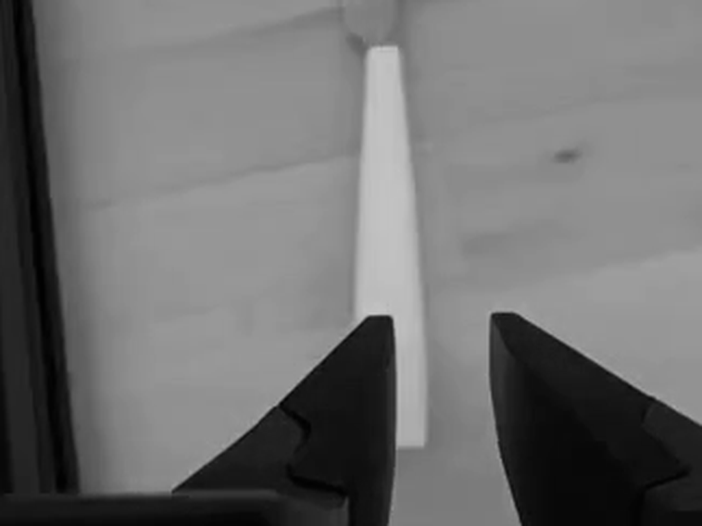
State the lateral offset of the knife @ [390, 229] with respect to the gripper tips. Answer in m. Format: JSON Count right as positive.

{"right_m": -0.004}

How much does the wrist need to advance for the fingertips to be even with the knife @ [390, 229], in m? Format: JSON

{"answer_m": 0.087}

